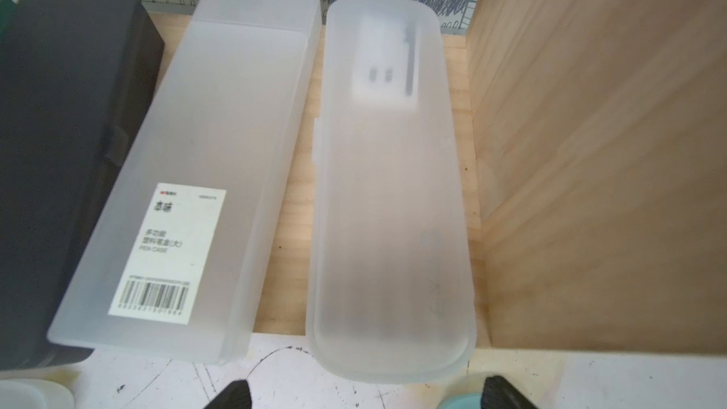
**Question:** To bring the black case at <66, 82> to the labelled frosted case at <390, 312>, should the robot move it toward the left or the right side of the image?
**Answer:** right

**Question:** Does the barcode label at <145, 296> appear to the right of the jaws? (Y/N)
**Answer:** N

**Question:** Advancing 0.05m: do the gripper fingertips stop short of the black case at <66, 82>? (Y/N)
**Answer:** Y

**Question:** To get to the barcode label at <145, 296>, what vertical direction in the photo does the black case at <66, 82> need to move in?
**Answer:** down

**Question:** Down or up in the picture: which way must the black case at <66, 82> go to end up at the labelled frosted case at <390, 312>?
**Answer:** down

